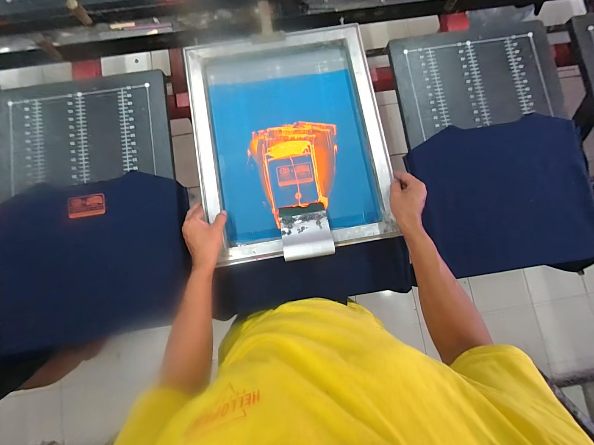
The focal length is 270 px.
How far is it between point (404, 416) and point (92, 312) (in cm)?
77.6

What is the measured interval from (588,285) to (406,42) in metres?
1.53

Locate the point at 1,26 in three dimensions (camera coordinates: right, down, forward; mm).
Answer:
(-728, -484, 673)

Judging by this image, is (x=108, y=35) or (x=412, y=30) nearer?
(x=108, y=35)

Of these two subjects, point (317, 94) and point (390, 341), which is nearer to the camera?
point (390, 341)

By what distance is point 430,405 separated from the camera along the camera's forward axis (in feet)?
0.80

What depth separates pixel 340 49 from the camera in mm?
658

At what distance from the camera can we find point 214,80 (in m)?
0.65

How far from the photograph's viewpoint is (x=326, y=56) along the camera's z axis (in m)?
0.66

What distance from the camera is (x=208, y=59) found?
2.100 ft

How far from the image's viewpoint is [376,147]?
0.60 meters

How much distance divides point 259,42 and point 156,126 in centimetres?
31.2

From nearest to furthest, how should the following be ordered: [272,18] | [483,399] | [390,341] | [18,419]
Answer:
1. [483,399]
2. [390,341]
3. [272,18]
4. [18,419]

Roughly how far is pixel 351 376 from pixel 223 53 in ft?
2.30

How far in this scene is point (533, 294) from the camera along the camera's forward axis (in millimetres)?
1351

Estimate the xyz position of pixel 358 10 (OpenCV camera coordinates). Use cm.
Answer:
(15.2, -52.4, 67.2)

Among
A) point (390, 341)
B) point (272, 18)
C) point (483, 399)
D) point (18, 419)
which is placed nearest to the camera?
point (483, 399)

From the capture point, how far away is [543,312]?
1.34m

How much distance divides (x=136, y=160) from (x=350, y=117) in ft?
1.66

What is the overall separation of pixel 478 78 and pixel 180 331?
0.85 metres

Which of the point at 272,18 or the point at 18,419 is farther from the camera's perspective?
the point at 18,419

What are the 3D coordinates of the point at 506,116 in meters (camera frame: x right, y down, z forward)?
(0.494, -0.250, 0.641)

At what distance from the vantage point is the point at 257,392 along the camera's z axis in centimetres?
26.6
